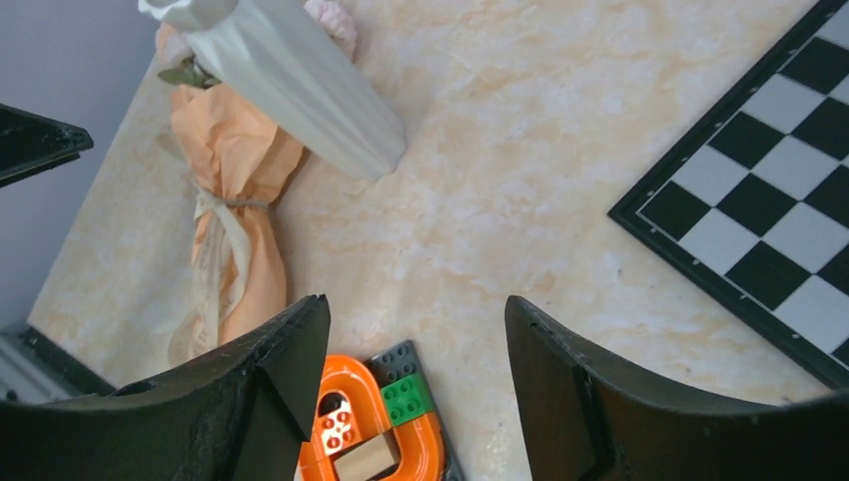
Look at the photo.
Operator: Distance, please: fingertips to the cream ribbon.
Robot: Roughly 31.9 cm.
Operator: Give the horizontal offset in the image from the fingertips to the chessboard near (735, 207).
Robot: Maybe 22.5 cm to the right.
Operator: Tell me the distance from the camera to the chessboard.
Robot: Roughly 30.4 cm.
